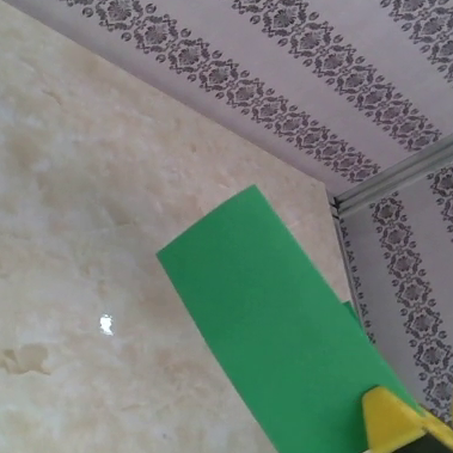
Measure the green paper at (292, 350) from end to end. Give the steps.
Actual size ≈ 18.1 cm
Edges: (202, 219), (362, 451)
Size in pixels = √((362 − 202)² + (451 − 219)²) = 282 px
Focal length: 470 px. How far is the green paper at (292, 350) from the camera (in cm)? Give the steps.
Depth = focal length × actual size / size in pixels = 470 × 18.1 / 282 = 30.2 cm
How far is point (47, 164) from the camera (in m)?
0.505
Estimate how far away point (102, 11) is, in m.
0.608
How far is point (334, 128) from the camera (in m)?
0.847
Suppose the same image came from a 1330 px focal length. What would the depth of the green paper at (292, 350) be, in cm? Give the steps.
Depth = focal length × actual size / size in pixels = 1330 × 18.1 / 282 = 85.4 cm
